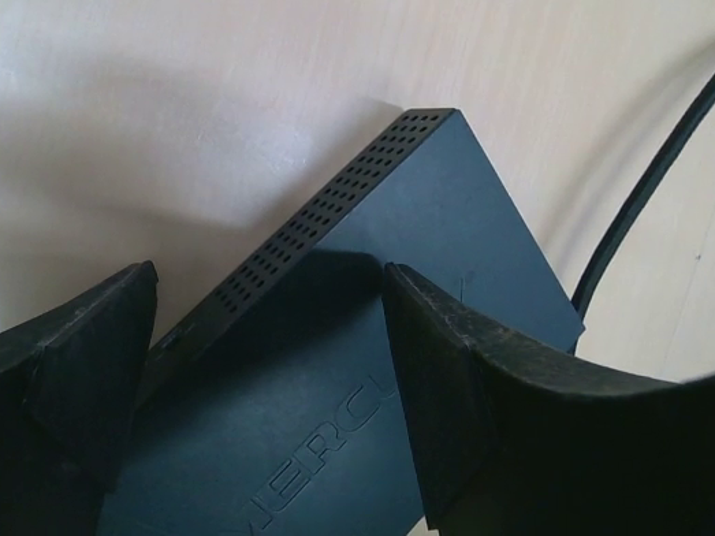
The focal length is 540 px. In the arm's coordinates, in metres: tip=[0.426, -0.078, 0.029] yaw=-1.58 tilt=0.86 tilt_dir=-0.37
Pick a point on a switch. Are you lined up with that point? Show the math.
Switch: pixel (423, 235)
Where the gripper would land if lowered straight down: (268, 273)
Gap right in the image ≈ 0.042 m
Gap up in the image ≈ 0.010 m
Image right, in the arm's axes = (cos(yaw), sin(yaw)) = (cos(-1.58), sin(-1.58)) = (-0.009, -1.000)
Image up, in the arm's axes = (-sin(yaw), cos(yaw)) = (1.000, -0.009)
Move = gap right × image right + gap up × image up = 0.042 × (-0.009, -1.000) + 0.010 × (1.000, -0.009) = (0.010, -0.042) m
Target = tip + move = (0.426, -0.078) + (0.010, -0.042) = (0.436, -0.120) m
Length of the move = √(0.010² + (-0.042)²) = 0.043 m
Lined up (within 0.02 m)? 0.043 ≥ 0.02, so no
